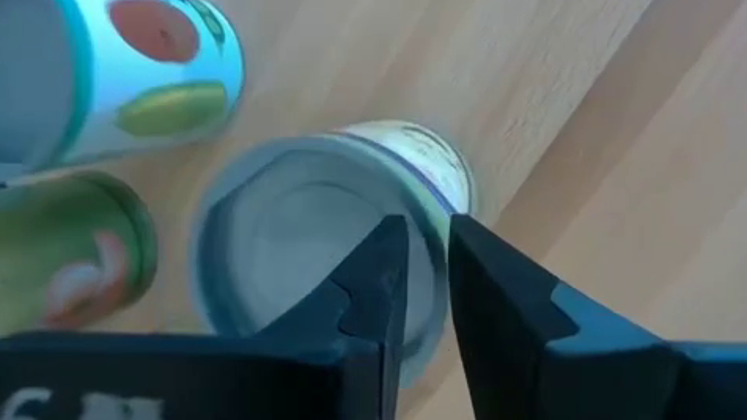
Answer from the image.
- Compute the distance along the gripper's forward axis from the finger tips to the blue-white can @ x=77, y=55. A rough figure will do.
- 35mm.
- left/right distance from the fingertips to the blue-white can @ x=77, y=55
A rough figure will do.
- 88mm to the left.
